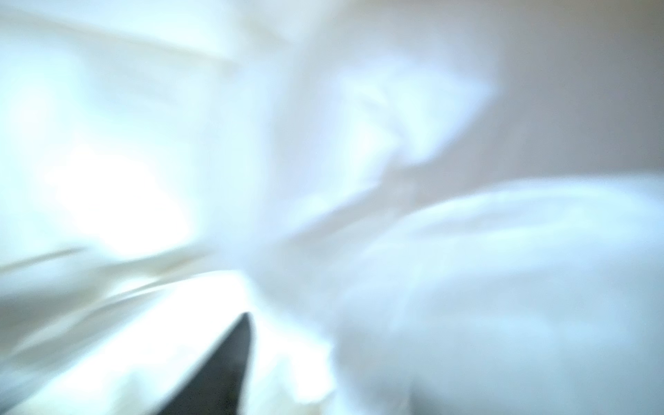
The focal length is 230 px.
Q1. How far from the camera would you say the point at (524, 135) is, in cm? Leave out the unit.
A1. 24.3

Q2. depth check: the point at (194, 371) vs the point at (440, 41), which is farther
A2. point at (440, 41)

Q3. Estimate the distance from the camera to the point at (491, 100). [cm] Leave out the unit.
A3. 24.8

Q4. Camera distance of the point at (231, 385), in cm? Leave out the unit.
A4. 7.9

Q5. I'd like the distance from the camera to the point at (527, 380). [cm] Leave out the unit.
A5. 27.7

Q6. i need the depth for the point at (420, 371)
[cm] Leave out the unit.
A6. 8.5

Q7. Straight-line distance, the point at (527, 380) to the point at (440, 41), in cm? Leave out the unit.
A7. 38.2

